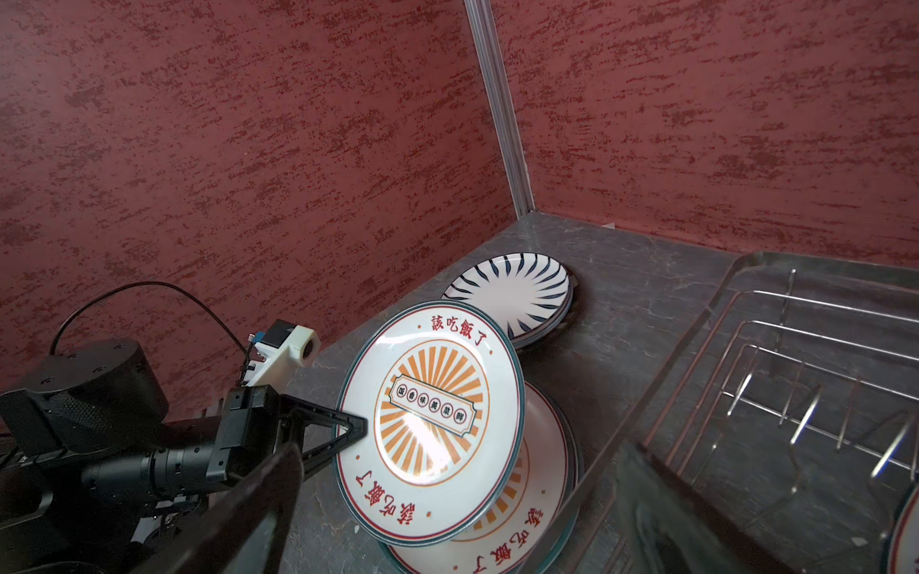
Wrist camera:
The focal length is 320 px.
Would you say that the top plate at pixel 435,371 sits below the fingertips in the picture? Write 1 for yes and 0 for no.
0.
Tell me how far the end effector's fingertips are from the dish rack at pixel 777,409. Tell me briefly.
Roughly 13.5 in.
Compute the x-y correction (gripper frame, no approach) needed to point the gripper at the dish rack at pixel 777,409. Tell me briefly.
You'd move 11.2 in to the right and 5.3 in down.
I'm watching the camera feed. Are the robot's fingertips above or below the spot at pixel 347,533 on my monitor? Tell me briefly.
In the image, the robot's fingertips are above the spot at pixel 347,533.
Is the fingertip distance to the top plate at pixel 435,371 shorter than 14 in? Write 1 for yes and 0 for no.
1
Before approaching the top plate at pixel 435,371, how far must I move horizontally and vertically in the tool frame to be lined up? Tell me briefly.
Go 0.5 in to the left and 4.5 in down.
